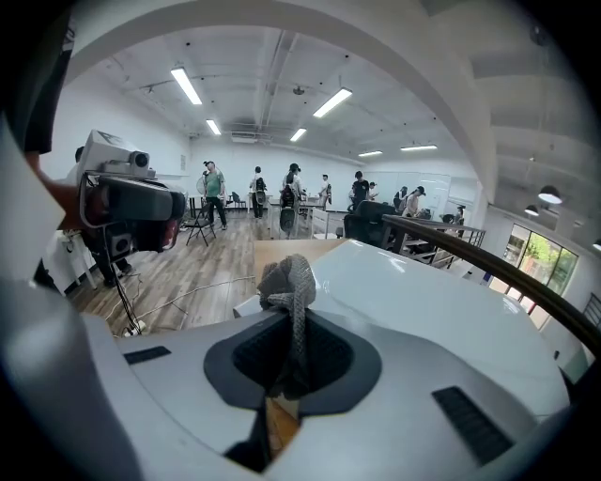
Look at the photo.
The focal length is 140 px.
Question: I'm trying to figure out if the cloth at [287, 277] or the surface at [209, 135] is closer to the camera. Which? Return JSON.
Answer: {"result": "cloth at [287, 277]"}

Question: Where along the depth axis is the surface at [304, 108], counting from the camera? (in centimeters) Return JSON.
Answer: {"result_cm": 334.7}

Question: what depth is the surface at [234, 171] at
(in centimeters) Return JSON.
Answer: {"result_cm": 497.3}

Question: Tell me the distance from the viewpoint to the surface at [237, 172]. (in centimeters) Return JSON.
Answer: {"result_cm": 500.8}

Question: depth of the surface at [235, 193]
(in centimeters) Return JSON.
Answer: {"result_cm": 517.8}

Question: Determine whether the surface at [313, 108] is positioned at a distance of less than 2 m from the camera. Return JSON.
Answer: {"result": false}

